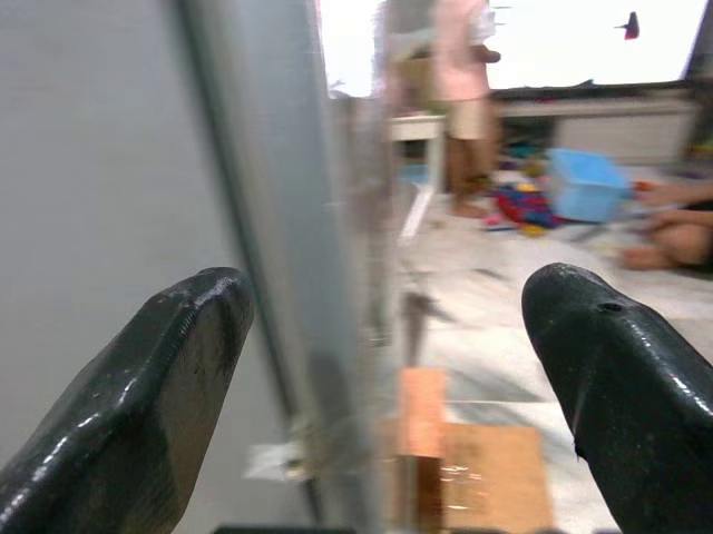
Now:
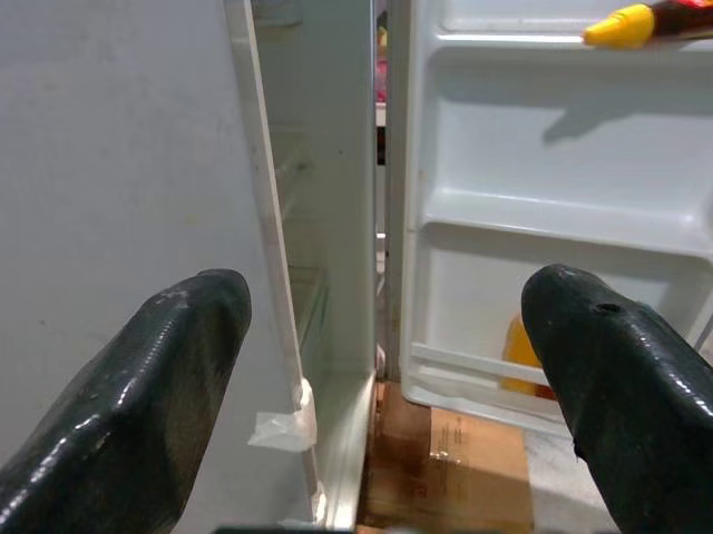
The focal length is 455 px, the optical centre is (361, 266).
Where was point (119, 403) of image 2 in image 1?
on the gripper
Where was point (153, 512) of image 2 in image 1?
on the gripper
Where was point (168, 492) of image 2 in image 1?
on the gripper
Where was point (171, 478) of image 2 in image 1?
on the gripper
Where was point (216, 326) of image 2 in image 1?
on the gripper
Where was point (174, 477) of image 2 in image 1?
on the gripper
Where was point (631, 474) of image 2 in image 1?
on the gripper
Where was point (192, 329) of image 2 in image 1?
on the gripper
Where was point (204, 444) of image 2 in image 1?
on the gripper
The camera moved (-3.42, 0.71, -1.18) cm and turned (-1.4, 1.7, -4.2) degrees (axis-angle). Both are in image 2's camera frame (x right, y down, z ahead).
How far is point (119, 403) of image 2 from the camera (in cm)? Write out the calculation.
Same point in image 1: it moves with the camera, so can't triangulate
Depth by eye ≈ 6.1 cm
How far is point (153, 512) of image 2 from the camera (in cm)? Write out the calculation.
Same point in image 1: it moves with the camera, so can't triangulate
Depth by eye ≈ 6.5 cm
